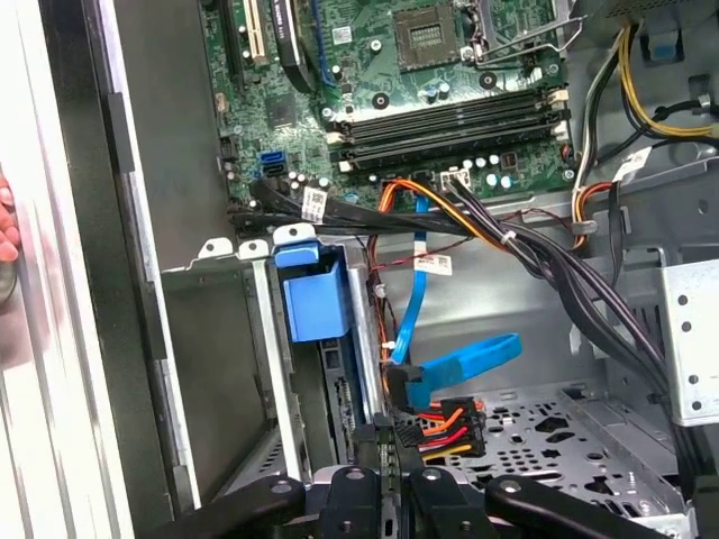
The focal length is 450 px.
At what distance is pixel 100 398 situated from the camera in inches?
14.46

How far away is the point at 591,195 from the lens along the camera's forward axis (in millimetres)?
280

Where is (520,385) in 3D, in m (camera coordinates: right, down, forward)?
(0.122, 0.083, 0.331)

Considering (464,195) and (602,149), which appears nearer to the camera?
(464,195)

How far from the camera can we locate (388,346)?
10.37 inches

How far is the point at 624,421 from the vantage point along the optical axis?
0.886 ft

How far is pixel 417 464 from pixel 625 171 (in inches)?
7.90

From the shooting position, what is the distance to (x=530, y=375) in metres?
0.329

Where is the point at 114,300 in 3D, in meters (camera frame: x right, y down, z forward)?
(-0.095, 0.010, 0.174)

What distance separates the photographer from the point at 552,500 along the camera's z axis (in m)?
0.102

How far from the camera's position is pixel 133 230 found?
6.98 inches

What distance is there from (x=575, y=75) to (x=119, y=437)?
34.8 cm

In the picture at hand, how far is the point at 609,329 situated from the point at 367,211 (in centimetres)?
13.4

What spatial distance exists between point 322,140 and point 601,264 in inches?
7.85

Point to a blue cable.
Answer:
[465, 365]

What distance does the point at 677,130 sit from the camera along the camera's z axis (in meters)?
0.260

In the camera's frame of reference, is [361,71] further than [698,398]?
Yes

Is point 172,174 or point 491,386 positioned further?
point 491,386
